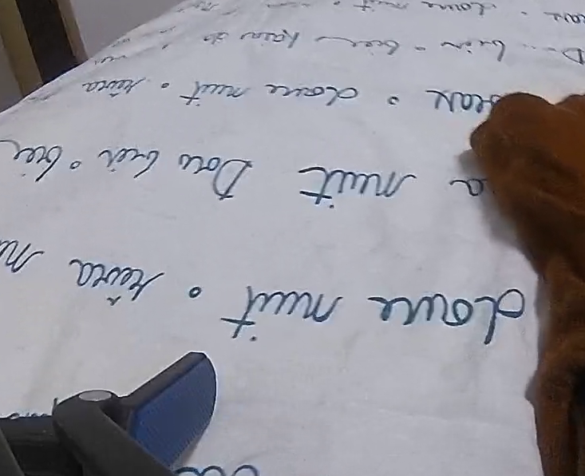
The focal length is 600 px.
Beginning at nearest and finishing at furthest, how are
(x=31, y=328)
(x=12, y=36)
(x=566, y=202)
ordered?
(x=566, y=202) → (x=31, y=328) → (x=12, y=36)

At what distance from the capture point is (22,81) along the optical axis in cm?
89.6

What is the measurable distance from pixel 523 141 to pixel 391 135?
0.071 meters

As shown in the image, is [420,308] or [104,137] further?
[104,137]

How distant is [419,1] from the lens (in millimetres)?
383

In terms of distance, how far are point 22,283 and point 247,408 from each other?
11.0 cm

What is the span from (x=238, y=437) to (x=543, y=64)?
243mm

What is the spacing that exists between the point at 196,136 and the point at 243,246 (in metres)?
0.087

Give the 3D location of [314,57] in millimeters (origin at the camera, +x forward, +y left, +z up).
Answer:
(327, -11, 102)

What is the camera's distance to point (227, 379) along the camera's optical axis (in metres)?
0.162

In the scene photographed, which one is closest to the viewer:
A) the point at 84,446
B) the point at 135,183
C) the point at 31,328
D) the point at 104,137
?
the point at 84,446

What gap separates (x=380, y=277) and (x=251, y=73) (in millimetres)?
179

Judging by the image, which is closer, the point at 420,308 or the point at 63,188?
the point at 420,308

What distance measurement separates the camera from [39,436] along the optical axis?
92 mm

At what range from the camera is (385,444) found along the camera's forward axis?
13.5 cm

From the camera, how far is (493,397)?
0.138 metres

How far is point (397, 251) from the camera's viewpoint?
191 mm

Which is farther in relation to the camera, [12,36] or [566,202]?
[12,36]

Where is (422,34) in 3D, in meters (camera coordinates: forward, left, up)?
(0.334, -0.075, 0.120)

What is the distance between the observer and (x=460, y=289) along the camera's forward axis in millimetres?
171

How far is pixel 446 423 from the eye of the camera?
0.445 ft

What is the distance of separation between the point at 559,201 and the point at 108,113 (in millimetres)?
234

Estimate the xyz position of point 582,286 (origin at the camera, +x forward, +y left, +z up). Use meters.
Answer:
(0.147, -0.077, -0.014)
